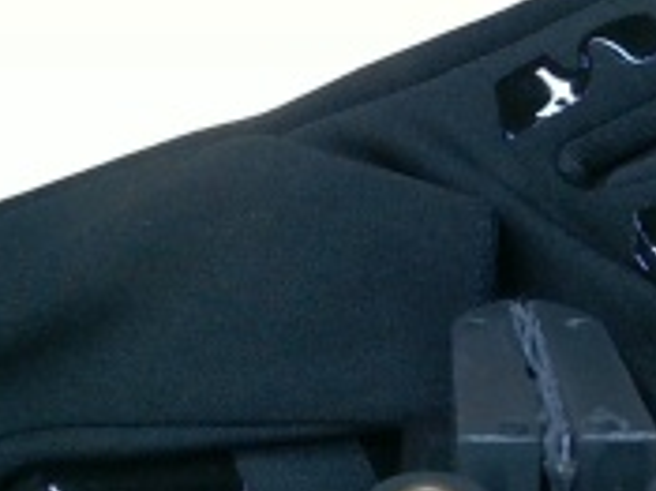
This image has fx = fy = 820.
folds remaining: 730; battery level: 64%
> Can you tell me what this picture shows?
It is a close-up of dark, folded fabric with some glossy black patches, against a bright white background, with a dark gripper-like part at the lower right.
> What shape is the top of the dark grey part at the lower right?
It is a blocky shape that narrows toward the top, with sloping sides and a groove down the middle.
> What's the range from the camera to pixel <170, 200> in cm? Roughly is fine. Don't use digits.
twelve centimetres
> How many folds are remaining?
730 folds
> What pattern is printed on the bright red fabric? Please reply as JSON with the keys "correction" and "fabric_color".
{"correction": "The fabric is not red; it is dark, close to black, and looks plain with no printed pattern apart from some glossy patches.", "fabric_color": "black"}
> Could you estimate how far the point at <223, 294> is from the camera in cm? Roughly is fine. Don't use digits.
eleven centimetres
